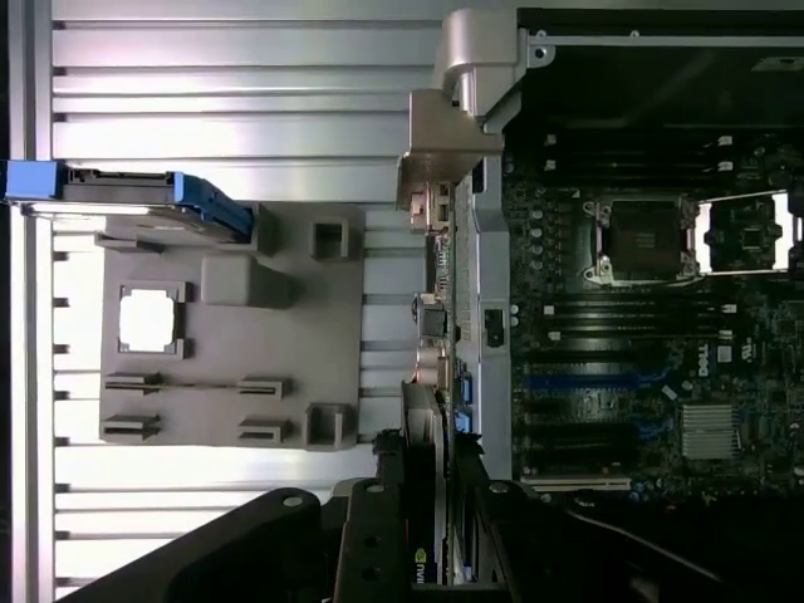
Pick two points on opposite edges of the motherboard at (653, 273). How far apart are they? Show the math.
Physical size ≈ 30.5 cm
Endpoints: (653, 132), (653, 499)
Size in the image = 499 - 132 = 367 px
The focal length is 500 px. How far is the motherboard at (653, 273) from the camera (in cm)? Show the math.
Depth = focal length * physical size / size in the image = 500 * 30.5 / 367 = 41.6 cm
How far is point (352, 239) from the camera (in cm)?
42.0
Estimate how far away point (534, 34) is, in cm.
25.9
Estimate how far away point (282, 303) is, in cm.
39.7
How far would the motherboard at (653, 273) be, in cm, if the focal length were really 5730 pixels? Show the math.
Depth = focal length * physical size / size in the image = 5730 * 30.5 / 367 = 476.2 cm
